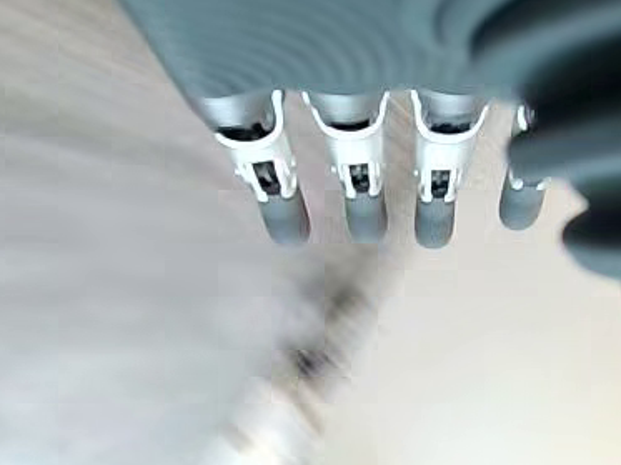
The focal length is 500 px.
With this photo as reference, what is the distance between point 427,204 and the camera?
166 mm

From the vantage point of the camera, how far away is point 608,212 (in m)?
0.065

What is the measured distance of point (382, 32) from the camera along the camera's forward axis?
0.074 m

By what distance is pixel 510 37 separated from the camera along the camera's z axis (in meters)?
0.061

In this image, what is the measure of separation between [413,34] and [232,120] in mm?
51

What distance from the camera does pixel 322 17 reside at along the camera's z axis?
7.5cm

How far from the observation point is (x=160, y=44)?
9.1 centimetres

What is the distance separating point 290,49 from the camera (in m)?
0.083

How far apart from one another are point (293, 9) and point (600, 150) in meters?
0.045

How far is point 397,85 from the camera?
0.274ft

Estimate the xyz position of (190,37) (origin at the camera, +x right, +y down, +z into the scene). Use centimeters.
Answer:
(-1.8, -3.0, 8.7)

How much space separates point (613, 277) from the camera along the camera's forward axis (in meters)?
0.064

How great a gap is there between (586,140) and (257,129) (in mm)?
79

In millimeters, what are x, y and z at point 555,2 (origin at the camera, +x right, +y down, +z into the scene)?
(27, -25, 55)

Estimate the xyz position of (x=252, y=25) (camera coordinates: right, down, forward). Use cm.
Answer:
(-0.8, -3.0, 8.0)
